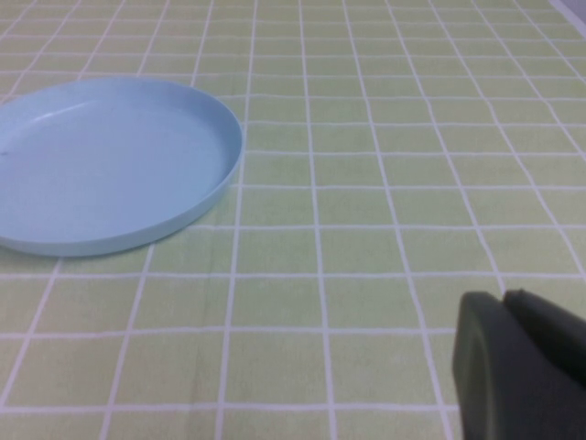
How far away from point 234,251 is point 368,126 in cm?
17.5

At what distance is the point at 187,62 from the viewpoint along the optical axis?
0.527m

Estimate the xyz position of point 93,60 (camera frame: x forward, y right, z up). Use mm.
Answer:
(525, -185, 160)

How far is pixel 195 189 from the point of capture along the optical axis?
38.2 centimetres

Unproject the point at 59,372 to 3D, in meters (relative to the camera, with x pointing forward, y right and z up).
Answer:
(0.274, -0.114, -0.069)

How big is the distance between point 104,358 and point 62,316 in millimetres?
39

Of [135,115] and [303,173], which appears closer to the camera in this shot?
[303,173]

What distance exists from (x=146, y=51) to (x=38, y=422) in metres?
0.390

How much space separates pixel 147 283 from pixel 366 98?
265 millimetres

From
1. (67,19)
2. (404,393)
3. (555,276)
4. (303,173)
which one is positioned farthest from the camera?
(67,19)

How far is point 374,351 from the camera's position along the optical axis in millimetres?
286

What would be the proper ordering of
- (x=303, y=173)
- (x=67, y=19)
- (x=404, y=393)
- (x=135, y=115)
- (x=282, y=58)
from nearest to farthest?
(x=404, y=393) < (x=303, y=173) < (x=135, y=115) < (x=282, y=58) < (x=67, y=19)

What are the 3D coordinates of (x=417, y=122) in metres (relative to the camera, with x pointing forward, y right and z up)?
(0.455, 0.103, 0.090)

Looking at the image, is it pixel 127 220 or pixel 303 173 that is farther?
pixel 303 173

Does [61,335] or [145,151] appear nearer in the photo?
[61,335]

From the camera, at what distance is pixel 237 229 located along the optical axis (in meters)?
0.354

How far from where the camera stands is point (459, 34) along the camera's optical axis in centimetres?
58.9

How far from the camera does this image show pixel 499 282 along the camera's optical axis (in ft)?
1.062

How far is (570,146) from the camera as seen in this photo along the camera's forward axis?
432 millimetres

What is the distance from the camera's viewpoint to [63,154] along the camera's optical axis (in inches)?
16.17

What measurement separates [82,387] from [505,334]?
22.7 centimetres

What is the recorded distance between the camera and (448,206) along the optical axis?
0.375m

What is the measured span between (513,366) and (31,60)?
55.0 centimetres
